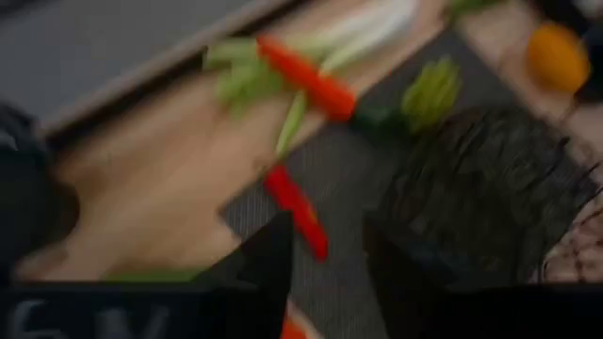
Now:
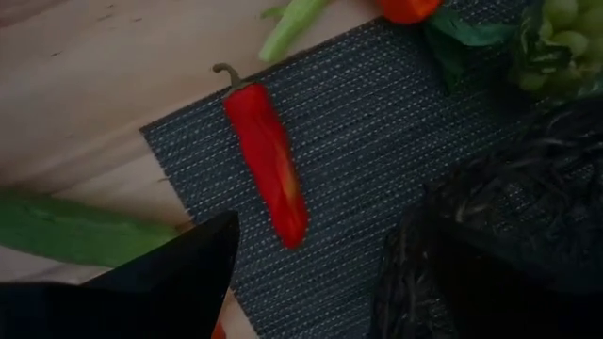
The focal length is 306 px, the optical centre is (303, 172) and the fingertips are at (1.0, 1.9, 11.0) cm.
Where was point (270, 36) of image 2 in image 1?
[279, 139]
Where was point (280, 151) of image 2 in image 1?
[303, 197]
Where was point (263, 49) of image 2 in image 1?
[277, 146]
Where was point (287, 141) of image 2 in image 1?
[304, 192]
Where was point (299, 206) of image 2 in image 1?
[321, 228]
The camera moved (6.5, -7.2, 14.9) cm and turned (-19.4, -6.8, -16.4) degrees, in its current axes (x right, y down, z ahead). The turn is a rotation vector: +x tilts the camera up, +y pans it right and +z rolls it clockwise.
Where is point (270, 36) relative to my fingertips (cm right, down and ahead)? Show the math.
In image 1: (279, 139)
Lens distortion: small
Without the rotation = (279, 139) rotated by (19.4, 6.8, 16.4) degrees = (342, 26)
Parallax in x = 342 - 270 = 72 px
Pixels from centre = 342 - 303 = 39 px
Depth = (focal length · move right - pixels from centre · move ahead) / parallax = (306 · 6.5 - 39 · 14.9) / 72 = (1989 - 581.1) / 72 = 1407.9 / 72 = 19.6 cm
Right of the camera = (x - centre x) · depth / focal length = (270 - 303) · 19.6 / 306 = -2.1 cm
Down from the camera = (y - centre y) · depth / focal length = (36 - 172) · 19.6 / 306 = -8.7 cm
From the fingertips = (right, down, depth) - fingertips = (-2.1, -8.7, 19.6) - (1.0, 1.9, 11.0) = (-3.1, -10.6, 8.6) cm
If I closed now, would that point be between the fingertips? no
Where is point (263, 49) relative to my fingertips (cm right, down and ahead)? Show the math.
In image 1: (277, 146)
Lens distortion: small
Without the rotation = (277, 146) rotated by (19.4, 6.8, 16.4) degrees = (338, 34)
Parallax in x = 338 - 263 = 75 px
Pixels from centre = 338 - 303 = 35 px
Depth = (focal length · move right - pixels from centre · move ahead) / parallax = (306 · 6.5 - 35 · 14.9) / 75 = (1989 - 521.5) / 75 = 1467.5 / 75 = 19.6 cm
Right of the camera = (x - centre x) · depth / focal length = (263 - 303) · 19.6 / 306 = -2.6 cm
Down from the camera = (y - centre y) · depth / focal length = (49 - 172) · 19.6 / 306 = -7.9 cm
From the fingertips = (right, down, depth) - fingertips = (-2.6, -7.9, 19.6) - (1.0, 1.9, 11.0) = (-3.6, -9.8, 8.6) cm
If I closed now, would that point be between the fingertips? no
